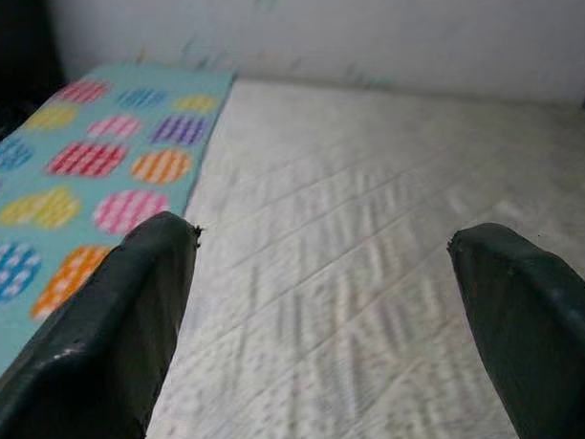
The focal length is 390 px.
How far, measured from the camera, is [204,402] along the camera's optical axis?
0.454m

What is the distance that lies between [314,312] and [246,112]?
0.701 metres

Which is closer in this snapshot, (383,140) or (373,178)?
(373,178)

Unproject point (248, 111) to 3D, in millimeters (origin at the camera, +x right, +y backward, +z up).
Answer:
(-125, -1100, 305)

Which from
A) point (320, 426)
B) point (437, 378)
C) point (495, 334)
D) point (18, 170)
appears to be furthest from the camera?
point (18, 170)

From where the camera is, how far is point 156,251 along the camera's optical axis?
0.242 feet

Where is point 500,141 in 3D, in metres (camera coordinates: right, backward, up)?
(0.590, -1.102, 0.222)

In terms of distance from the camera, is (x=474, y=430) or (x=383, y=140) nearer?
(x=474, y=430)

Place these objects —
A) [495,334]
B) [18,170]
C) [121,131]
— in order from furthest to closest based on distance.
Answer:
[121,131], [18,170], [495,334]

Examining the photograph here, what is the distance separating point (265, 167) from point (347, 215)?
229 millimetres

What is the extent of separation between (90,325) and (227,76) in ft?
4.370

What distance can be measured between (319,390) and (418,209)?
0.452 meters

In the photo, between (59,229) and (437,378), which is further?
(59,229)

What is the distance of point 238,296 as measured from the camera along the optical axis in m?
0.578

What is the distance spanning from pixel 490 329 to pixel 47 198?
2.636ft

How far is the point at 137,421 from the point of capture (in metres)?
0.071

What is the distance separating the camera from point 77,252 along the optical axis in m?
0.618

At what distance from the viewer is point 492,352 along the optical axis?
0.281 ft

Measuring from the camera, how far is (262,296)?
0.581 meters

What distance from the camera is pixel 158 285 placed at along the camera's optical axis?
73 mm

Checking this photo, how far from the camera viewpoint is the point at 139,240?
76mm

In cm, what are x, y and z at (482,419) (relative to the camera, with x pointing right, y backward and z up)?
(22.4, -46.2, -23.6)
